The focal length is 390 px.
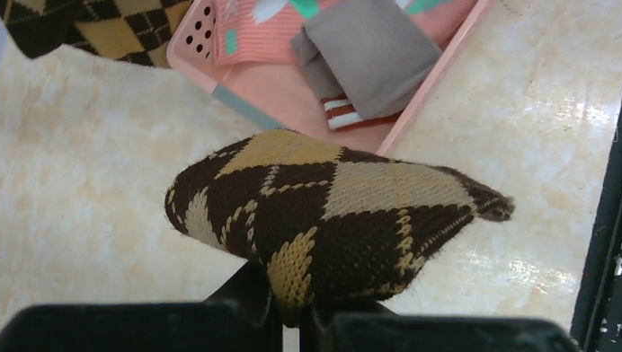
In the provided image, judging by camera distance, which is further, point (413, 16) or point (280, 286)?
point (413, 16)

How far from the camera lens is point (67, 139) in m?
0.459

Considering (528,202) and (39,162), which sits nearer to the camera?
(528,202)

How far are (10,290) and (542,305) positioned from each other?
567 mm

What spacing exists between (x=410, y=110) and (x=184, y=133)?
24.9 centimetres

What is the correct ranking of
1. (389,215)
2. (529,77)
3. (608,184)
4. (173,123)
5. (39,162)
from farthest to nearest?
(39,162), (173,123), (529,77), (608,184), (389,215)

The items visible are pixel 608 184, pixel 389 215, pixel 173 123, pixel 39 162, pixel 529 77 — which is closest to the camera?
pixel 389 215

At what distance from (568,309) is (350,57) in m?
0.259

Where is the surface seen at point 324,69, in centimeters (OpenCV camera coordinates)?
(1.2, -9.8, 36.0)

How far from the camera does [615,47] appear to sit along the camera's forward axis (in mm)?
315

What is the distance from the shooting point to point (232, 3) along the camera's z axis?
13.38 inches

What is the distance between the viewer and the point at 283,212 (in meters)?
0.083

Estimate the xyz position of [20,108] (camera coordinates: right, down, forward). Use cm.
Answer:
(-38.1, -8.9, 48.9)

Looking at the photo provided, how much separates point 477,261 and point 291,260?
0.280 metres

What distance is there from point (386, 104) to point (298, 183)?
0.248m

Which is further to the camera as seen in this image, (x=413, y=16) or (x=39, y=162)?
(x=39, y=162)

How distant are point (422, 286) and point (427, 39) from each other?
0.666ft

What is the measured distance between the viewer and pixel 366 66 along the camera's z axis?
0.329m

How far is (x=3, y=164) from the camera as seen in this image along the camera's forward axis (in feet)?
1.587

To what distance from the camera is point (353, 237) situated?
7.8 centimetres

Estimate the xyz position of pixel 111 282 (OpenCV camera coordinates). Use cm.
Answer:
(-21.9, 11.7, 41.2)

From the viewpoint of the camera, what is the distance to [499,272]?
0.313 meters

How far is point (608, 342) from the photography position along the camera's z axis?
28.7 centimetres
